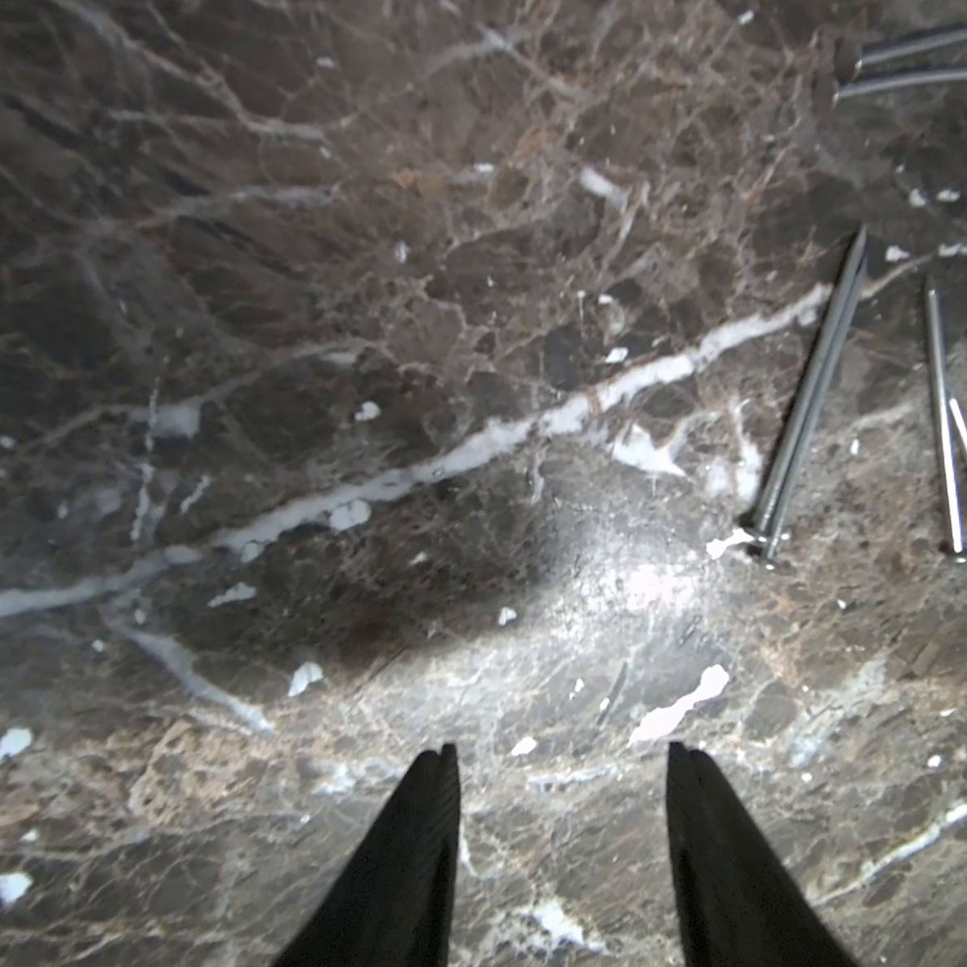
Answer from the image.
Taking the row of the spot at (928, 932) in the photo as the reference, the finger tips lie above it.
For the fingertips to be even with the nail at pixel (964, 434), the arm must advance 7.6 cm.
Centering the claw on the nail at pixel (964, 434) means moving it 10.9 cm right and 2.7 cm up.
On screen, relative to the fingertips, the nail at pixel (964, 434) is higher.
